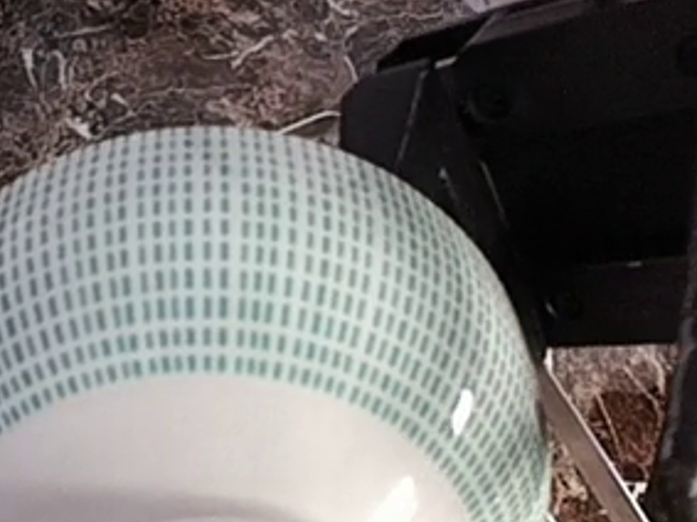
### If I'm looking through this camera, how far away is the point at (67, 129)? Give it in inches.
about 14.6 in

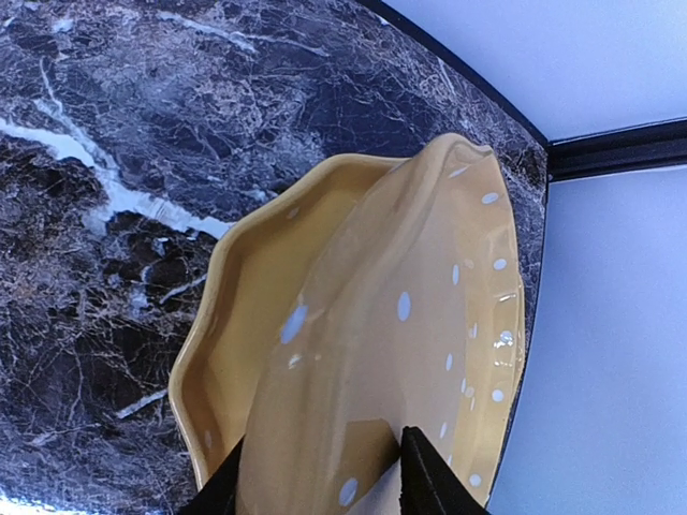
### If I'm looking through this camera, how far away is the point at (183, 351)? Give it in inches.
about 4.9 in

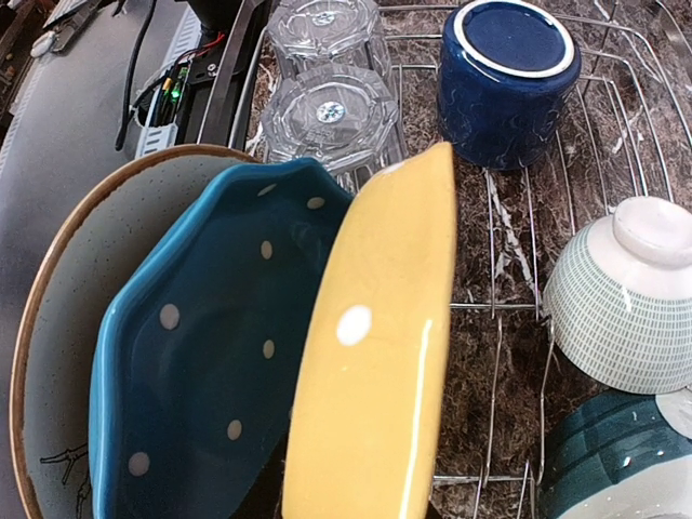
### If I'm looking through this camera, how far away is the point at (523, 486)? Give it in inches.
about 7.1 in

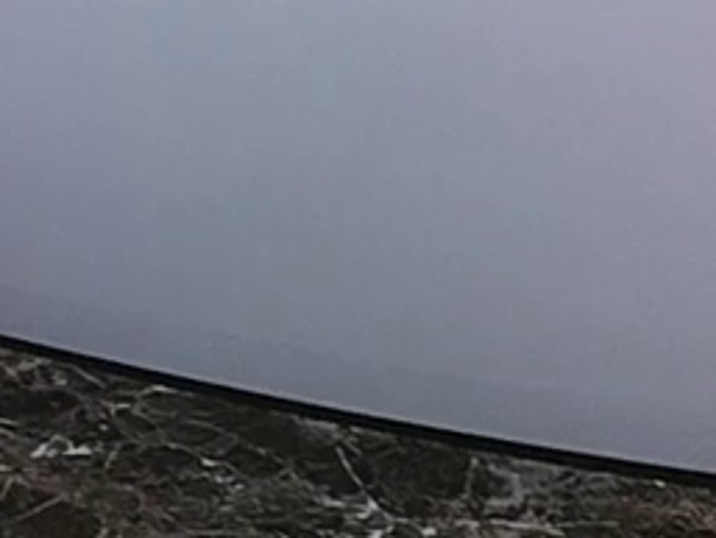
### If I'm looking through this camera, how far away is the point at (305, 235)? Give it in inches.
about 25.7 in

